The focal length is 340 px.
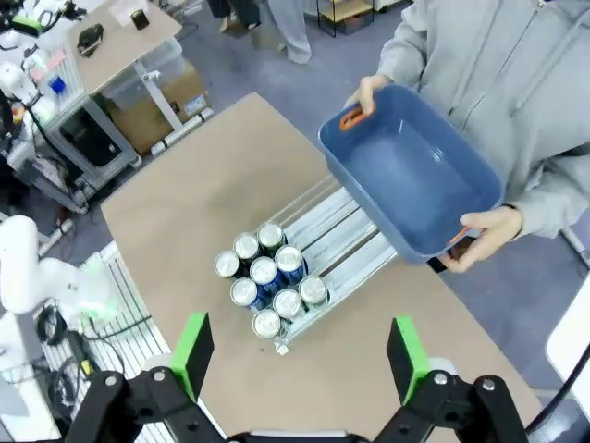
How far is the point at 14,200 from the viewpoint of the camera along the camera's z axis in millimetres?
2095

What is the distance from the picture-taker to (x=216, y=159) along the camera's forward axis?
2.962ft

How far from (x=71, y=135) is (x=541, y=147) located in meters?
2.49

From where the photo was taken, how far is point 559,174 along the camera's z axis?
46.4cm

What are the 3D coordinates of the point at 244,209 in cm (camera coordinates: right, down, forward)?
(-12.7, -3.0, 83.2)

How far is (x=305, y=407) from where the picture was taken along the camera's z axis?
63.6 centimetres

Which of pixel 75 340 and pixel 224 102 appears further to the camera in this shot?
pixel 224 102

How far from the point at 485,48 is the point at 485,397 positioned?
19.68 inches

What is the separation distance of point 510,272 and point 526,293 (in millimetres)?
158

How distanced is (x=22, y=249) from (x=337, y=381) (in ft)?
2.65

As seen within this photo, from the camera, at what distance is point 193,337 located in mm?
121

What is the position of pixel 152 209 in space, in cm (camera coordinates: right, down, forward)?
(-39.8, -3.5, 87.0)

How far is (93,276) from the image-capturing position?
884mm

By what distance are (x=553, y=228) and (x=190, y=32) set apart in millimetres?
3048

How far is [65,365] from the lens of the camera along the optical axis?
0.83 m

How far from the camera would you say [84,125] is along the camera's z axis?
194.1cm

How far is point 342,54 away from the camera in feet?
7.12

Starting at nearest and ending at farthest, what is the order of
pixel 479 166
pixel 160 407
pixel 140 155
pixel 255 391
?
pixel 160 407
pixel 479 166
pixel 255 391
pixel 140 155

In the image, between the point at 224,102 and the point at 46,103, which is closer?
the point at 46,103

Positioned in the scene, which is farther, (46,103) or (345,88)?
(345,88)

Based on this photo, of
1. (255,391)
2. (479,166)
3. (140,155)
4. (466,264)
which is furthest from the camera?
(140,155)

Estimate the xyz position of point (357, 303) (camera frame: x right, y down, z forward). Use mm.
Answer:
(137, 180, 708)
